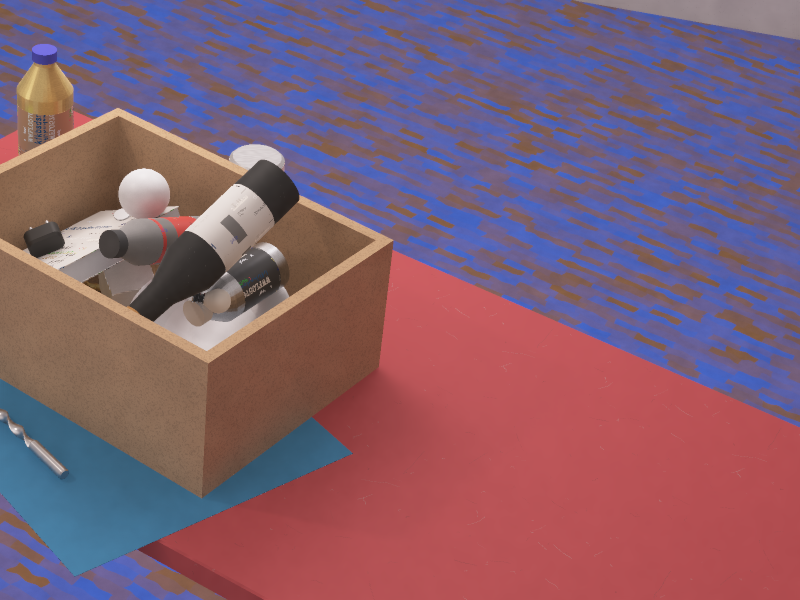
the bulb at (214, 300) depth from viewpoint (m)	1.81
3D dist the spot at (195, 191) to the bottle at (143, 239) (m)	0.17
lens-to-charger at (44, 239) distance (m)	1.90
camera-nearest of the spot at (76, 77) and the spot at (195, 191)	spot at (195, 191)
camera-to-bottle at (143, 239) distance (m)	1.85
